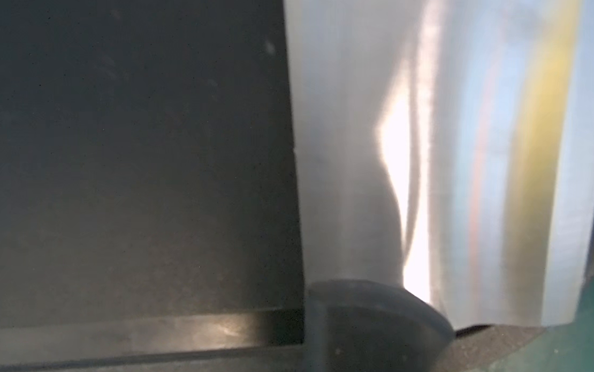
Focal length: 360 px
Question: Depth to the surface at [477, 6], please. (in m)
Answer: ~0.066 m

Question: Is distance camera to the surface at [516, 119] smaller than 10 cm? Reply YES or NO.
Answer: YES

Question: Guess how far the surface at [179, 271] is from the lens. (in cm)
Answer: ~8.8 cm

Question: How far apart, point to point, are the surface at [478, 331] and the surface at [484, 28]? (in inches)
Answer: ~2.5 in

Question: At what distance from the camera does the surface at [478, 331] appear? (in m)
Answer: ~0.078 m

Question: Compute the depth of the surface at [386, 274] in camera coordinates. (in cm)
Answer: ~7.6 cm

